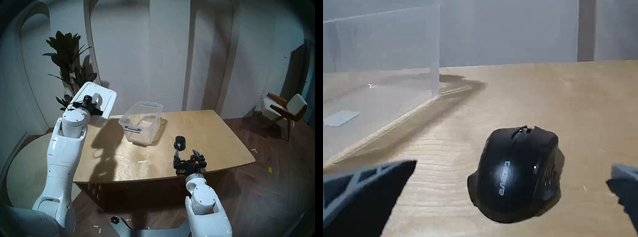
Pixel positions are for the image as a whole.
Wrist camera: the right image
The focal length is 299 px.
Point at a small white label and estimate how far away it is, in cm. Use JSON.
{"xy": [341, 118], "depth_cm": 28.8}
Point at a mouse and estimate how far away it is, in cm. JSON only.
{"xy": [515, 171], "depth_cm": 22.3}
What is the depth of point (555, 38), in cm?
150.1
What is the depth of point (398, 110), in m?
0.375
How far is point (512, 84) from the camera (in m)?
0.505
